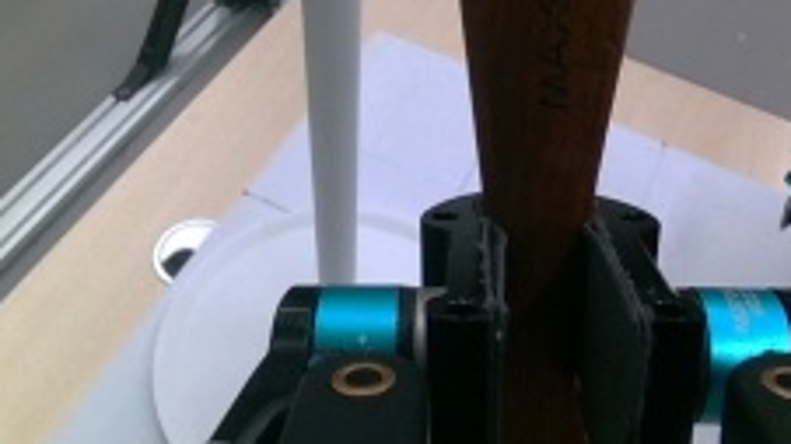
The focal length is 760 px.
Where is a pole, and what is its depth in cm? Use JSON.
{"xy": [334, 29], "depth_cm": 23.3}
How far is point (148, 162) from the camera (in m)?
0.548
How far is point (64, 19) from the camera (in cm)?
144.3
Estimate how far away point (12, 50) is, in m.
1.381
